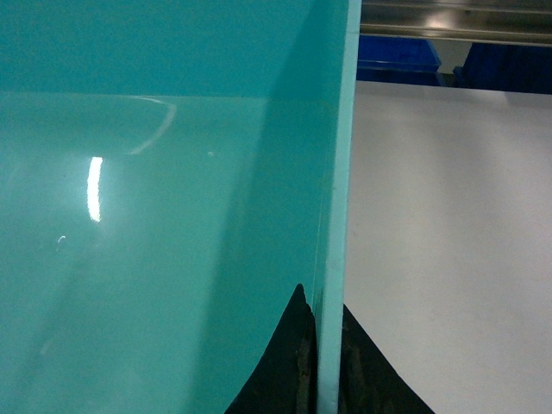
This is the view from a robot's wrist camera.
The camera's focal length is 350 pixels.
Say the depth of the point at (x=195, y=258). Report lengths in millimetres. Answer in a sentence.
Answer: The camera is 177 millimeters from the point at (x=195, y=258).
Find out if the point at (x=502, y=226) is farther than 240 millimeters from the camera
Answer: Yes
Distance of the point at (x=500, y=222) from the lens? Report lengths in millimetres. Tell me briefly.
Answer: Maybe 360 millimeters.
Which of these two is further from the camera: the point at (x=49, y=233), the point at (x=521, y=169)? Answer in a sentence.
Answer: That would be the point at (x=521, y=169).
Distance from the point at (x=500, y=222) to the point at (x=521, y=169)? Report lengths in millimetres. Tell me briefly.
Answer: Close to 89 millimeters.
